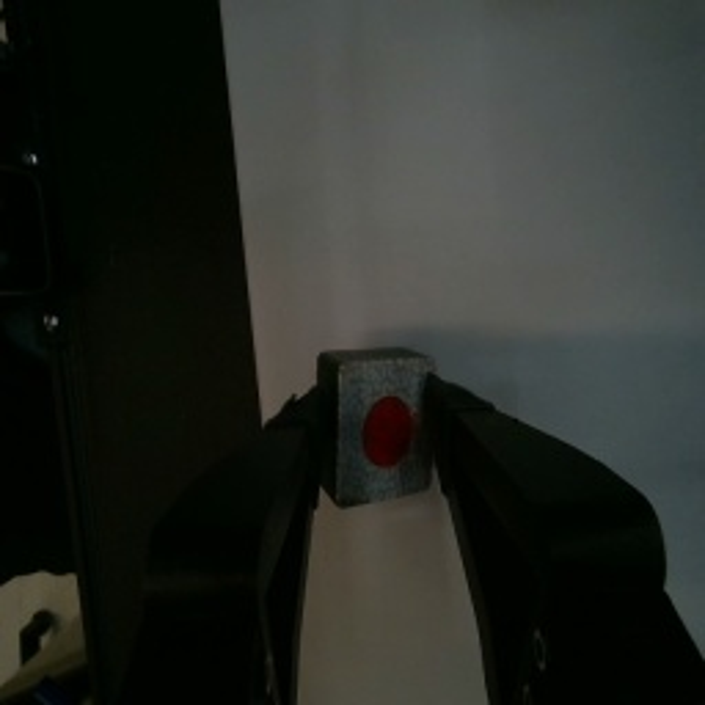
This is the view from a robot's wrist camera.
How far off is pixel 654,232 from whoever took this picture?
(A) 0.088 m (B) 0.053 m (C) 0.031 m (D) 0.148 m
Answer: D
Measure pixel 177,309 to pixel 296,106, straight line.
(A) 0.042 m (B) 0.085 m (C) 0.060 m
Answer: B
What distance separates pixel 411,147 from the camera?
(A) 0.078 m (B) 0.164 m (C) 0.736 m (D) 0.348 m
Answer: B
